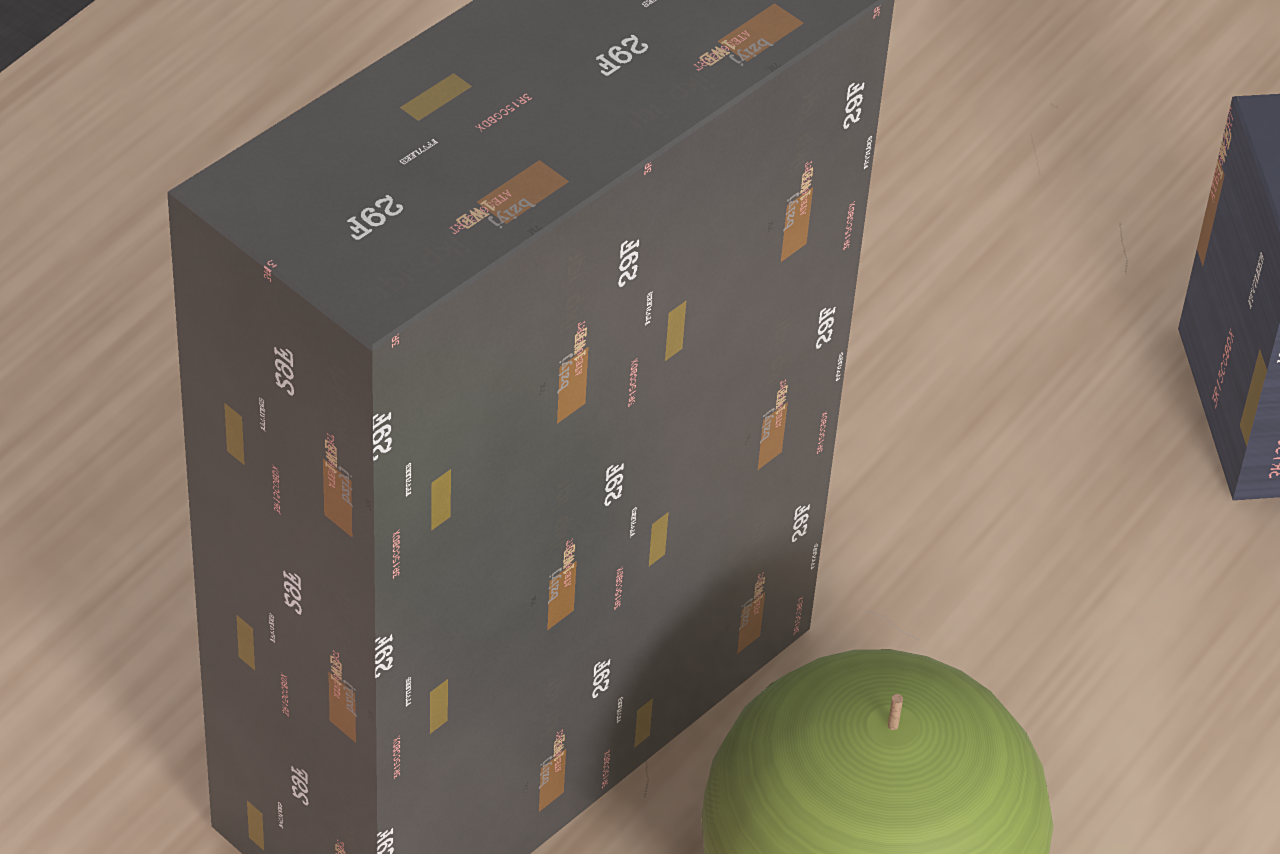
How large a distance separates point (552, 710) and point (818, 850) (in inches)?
2.99

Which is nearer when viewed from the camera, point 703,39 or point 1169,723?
point 703,39

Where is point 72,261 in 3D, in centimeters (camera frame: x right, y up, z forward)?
(-16.0, 4.7, 100.4)

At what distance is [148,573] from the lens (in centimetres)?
93.0

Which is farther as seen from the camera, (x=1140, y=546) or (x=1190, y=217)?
(x=1190, y=217)

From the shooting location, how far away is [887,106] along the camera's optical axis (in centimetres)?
106.3

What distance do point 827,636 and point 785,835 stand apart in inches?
4.98

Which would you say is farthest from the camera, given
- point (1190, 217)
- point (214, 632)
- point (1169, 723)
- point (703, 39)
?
point (1190, 217)

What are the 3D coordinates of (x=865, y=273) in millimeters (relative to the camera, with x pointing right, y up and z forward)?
(64, 44, 1016)

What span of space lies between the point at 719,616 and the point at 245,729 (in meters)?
0.125

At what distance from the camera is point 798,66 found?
751 millimetres

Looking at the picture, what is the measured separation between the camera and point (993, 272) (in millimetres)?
1019

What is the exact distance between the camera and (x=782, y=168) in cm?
77.1

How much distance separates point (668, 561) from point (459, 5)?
0.298 m

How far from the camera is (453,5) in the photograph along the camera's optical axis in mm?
1084

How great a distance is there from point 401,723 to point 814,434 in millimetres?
137

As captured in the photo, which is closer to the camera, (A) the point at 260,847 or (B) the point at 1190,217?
(A) the point at 260,847

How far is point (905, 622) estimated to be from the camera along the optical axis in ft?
3.055

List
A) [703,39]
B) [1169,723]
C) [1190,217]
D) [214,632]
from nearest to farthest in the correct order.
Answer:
[703,39], [214,632], [1169,723], [1190,217]

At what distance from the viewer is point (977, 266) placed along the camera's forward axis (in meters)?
1.020

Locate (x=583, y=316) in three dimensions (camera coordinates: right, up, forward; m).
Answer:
(-0.012, 0.023, 0.742)

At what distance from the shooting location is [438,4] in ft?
3.557

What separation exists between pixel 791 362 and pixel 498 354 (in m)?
0.122
